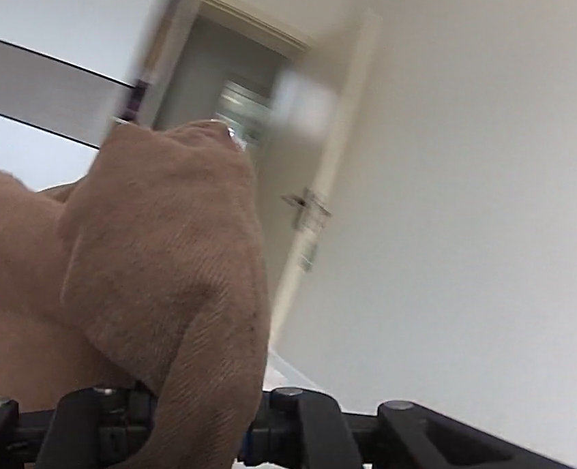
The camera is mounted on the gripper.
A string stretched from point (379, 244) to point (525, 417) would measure 0.88m.
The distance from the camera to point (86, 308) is 0.11m.
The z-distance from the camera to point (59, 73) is 1.85m.
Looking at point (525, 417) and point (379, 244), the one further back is point (379, 244).
